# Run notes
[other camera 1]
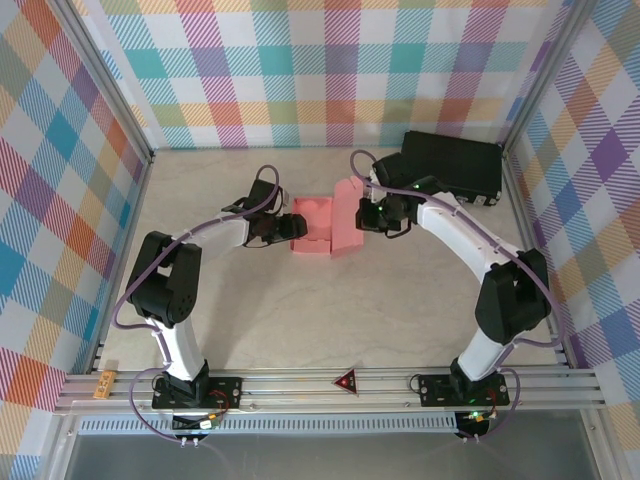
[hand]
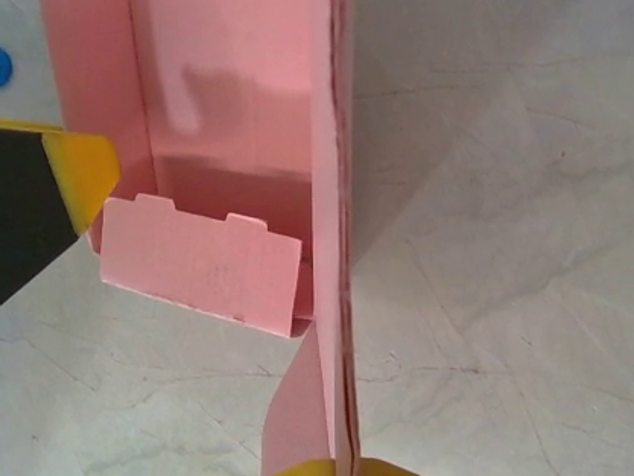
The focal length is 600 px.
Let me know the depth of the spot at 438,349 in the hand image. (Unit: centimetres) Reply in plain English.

Somewhere near 23.9 cm.

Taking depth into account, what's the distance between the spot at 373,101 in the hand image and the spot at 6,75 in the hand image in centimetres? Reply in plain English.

Roughly 22.2 cm in a straight line.

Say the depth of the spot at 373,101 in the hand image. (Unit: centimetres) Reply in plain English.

It's roughly 24.7 cm from the lens.

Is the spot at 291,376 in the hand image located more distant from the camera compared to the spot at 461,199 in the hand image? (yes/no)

Yes

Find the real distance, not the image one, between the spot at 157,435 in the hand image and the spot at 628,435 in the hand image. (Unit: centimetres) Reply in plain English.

My estimate is 22.3 cm.

